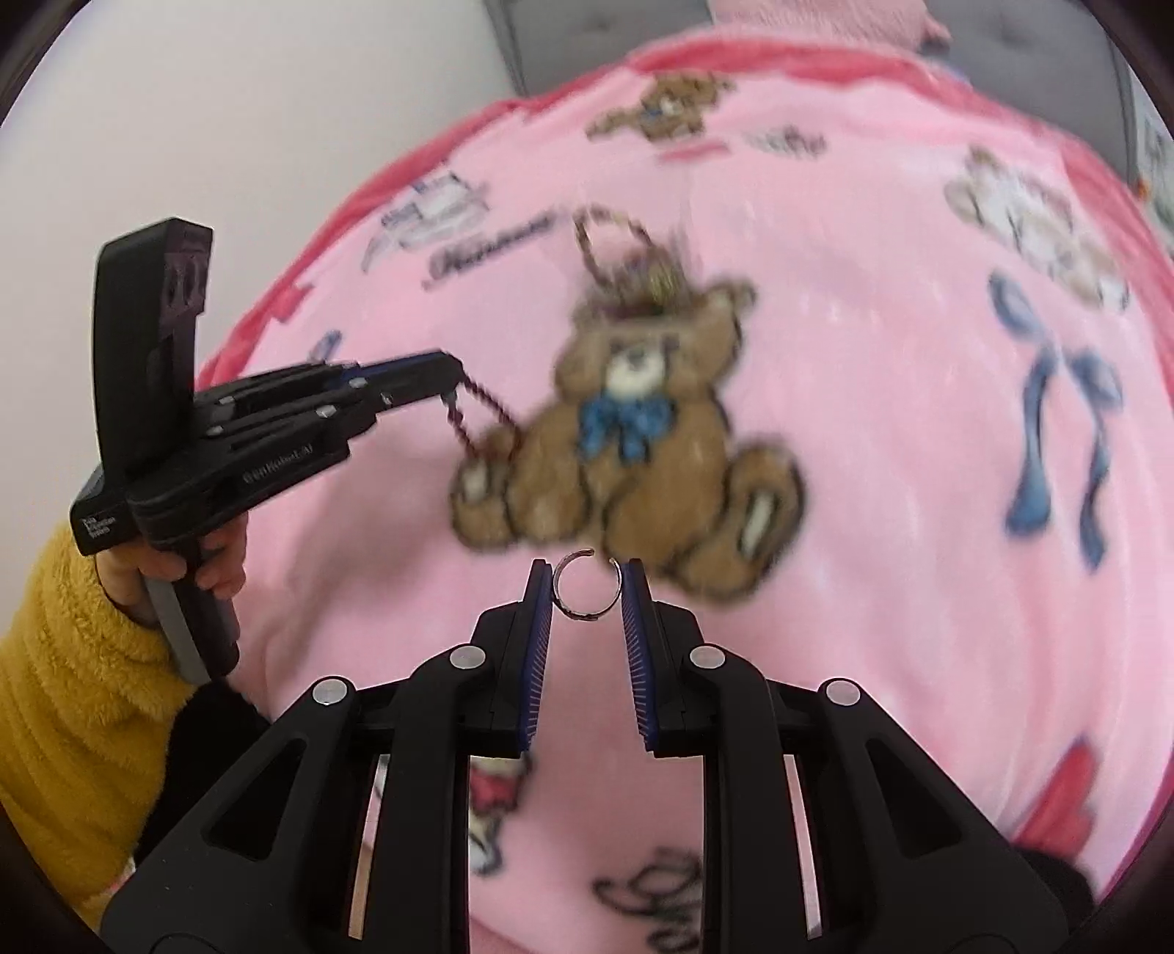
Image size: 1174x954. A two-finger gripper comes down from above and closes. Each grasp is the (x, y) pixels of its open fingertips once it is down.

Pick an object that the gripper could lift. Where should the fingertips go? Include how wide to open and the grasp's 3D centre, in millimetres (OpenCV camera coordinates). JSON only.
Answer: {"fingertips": [[581, 293], [699, 286]], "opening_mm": 88, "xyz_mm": [38, -122, 296]}

